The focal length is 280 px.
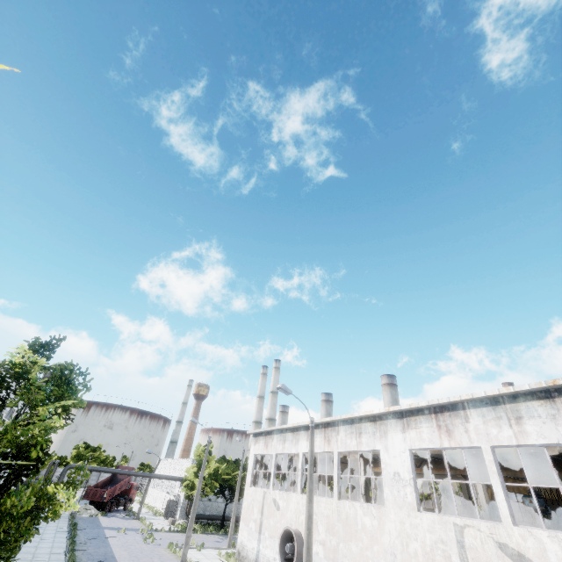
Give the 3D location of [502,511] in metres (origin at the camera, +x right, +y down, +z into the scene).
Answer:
(8.65, 8.99, 10.96)

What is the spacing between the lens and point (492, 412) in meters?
12.5

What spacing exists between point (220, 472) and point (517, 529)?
38761mm

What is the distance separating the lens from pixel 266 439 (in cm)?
2708

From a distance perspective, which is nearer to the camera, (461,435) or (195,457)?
(461,435)

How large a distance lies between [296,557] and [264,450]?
933 centimetres

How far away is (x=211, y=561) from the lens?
23875mm

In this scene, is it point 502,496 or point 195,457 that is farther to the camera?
point 195,457

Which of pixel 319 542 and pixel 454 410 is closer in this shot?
pixel 454 410

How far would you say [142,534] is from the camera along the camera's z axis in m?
30.5

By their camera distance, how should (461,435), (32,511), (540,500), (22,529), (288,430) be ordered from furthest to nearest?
1. (288,430)
2. (540,500)
3. (461,435)
4. (32,511)
5. (22,529)

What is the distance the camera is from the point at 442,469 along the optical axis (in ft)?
88.6

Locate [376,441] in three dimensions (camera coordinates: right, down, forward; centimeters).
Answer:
(572, 962, 1688)

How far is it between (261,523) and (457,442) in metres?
18.5

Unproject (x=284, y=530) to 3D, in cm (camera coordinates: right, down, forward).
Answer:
(21, 1736, 1953)

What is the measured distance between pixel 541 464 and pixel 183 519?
43563mm

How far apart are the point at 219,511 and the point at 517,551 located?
4618 centimetres

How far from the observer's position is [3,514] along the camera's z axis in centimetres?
784

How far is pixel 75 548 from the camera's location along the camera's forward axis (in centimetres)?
2269

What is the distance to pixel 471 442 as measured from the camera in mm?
12711

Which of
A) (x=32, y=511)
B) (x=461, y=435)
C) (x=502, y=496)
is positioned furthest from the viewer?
(x=461, y=435)

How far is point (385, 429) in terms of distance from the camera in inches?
656

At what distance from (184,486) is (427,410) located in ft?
120
